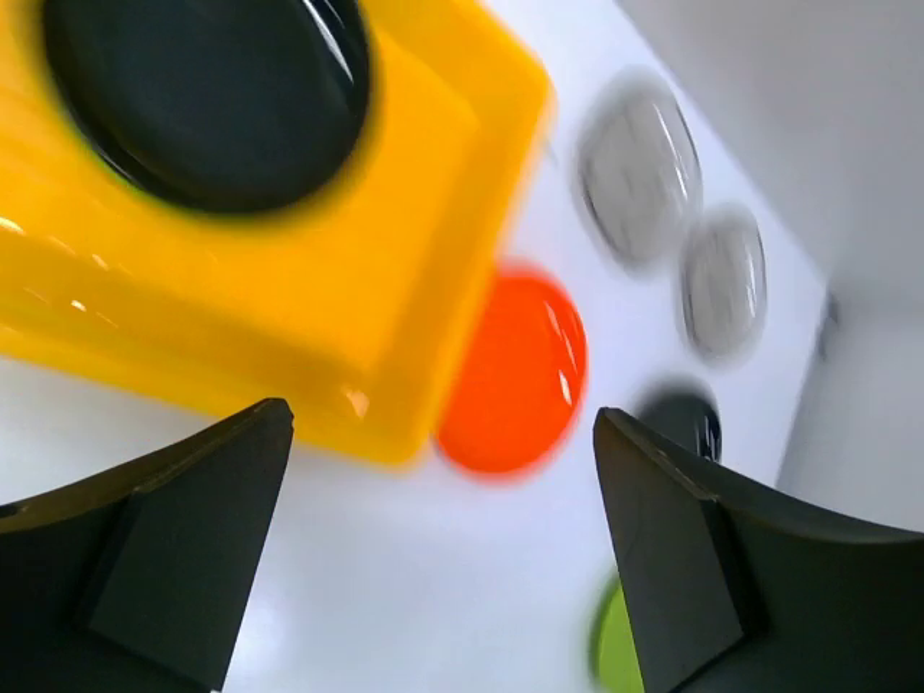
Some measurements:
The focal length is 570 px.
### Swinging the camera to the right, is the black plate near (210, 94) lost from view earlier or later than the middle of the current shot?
Earlier

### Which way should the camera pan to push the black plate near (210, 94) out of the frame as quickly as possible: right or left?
Right

